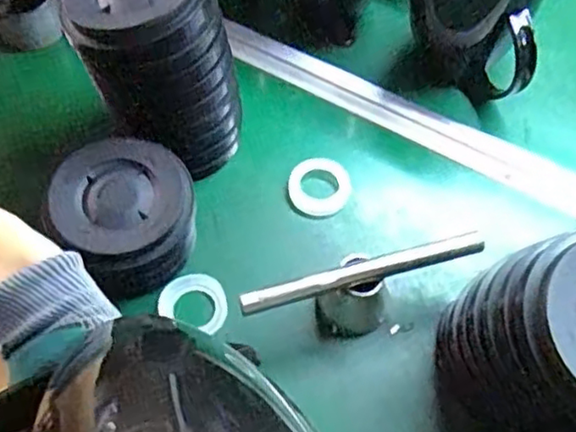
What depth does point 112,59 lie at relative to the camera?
0.519 metres

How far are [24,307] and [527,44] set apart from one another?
50.4 cm

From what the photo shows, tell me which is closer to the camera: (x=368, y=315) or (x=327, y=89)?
(x=368, y=315)

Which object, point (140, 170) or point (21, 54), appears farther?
point (21, 54)

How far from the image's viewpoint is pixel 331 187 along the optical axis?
0.629 m

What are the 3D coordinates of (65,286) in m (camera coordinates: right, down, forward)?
(-0.109, 0.035, 0.316)

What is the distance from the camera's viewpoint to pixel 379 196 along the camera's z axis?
63.3cm

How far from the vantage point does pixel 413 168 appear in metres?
0.652

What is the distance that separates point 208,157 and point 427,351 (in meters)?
0.266

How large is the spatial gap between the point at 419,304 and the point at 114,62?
329 mm

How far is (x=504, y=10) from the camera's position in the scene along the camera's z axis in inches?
24.17

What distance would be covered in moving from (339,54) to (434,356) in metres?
0.391

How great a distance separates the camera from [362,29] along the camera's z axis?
0.760 metres

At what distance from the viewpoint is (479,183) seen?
2.111ft

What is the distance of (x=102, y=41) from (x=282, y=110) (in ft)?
0.731

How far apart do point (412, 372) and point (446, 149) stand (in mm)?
232

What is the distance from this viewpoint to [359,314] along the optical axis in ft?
1.836

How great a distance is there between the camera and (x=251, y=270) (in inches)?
23.87

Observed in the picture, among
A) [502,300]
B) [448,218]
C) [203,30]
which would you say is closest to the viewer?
[502,300]

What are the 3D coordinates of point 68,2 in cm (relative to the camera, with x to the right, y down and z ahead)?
(-18.1, -17.6, 53.1)

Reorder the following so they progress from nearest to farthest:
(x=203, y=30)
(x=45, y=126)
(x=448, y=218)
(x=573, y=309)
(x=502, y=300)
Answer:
(x=573, y=309), (x=502, y=300), (x=203, y=30), (x=448, y=218), (x=45, y=126)

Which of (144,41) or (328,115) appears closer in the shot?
(144,41)

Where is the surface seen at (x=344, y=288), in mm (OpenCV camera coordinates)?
(44, 57, 519)
